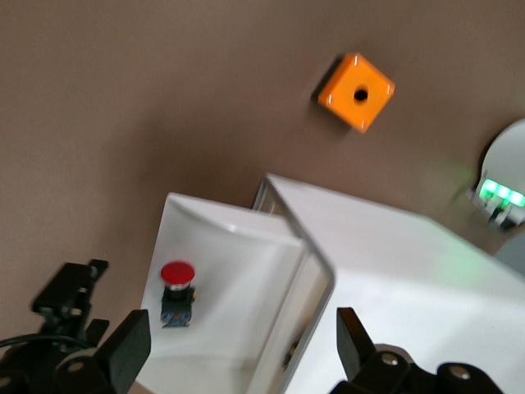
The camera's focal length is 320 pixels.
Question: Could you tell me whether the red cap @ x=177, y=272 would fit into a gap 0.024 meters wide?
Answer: no

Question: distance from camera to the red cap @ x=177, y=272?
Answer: 0.371 meters

